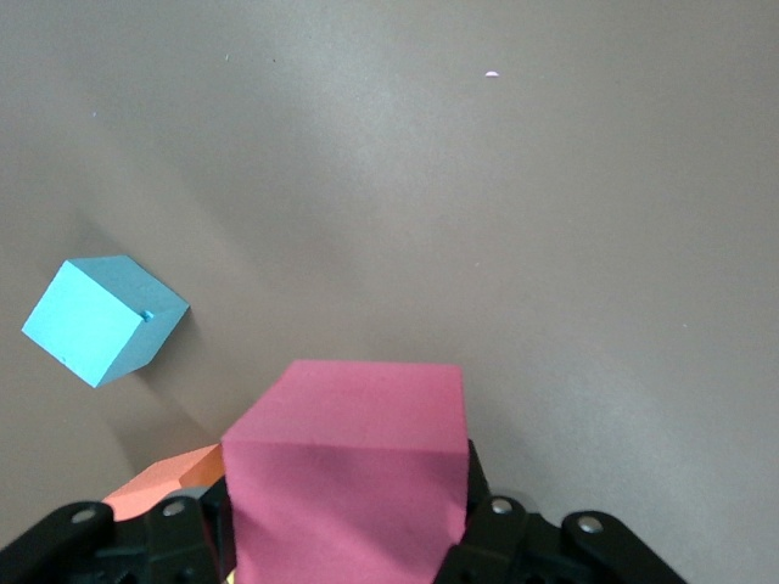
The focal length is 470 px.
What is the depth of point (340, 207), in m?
0.33
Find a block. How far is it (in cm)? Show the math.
Location: (347, 459)
Edge pixels: (227, 472), (466, 472)
Apparent span = 466 - 227 = 239 px
True span: about 5.8 cm
Depth = focal length * true span / apparent span = 470 * 5.8 / 239 = 11.4 cm
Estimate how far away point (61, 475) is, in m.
0.38
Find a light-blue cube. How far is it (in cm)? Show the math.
Location: (104, 316)
Edge pixels: (54, 278), (153, 355)
Apparent span = sqrt((153 - 54)^2 + (355 - 278)^2) = 125 px
True span: about 8.2 cm
Depth = focal length * true span / apparent span = 470 * 8.2 / 125 = 30.8 cm
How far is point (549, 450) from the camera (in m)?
0.34
